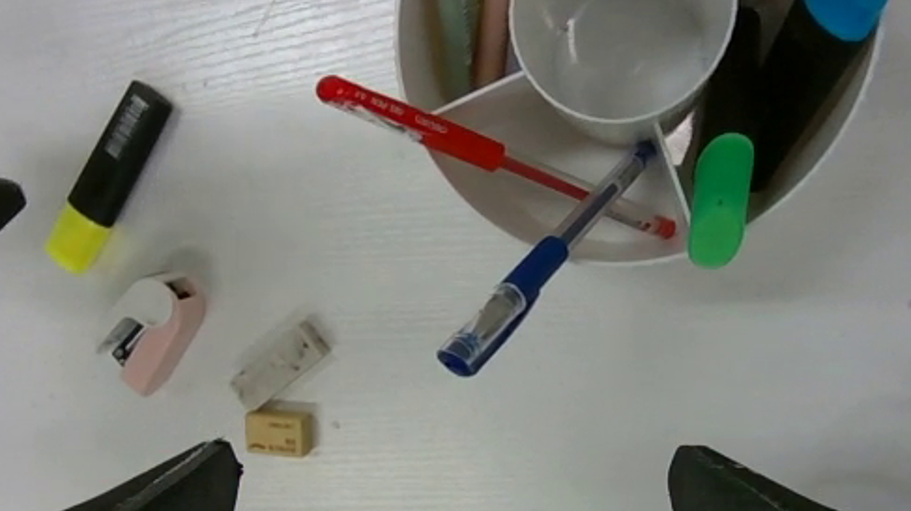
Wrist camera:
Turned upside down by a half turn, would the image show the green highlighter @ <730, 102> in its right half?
no
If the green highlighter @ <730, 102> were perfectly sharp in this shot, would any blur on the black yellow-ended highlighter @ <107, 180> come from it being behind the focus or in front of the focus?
behind the focus
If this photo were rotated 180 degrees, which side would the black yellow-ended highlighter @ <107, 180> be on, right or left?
right
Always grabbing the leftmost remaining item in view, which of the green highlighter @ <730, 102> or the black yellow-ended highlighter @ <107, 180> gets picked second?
the green highlighter
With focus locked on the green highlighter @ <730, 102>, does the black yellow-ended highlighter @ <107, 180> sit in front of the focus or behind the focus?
behind the focus
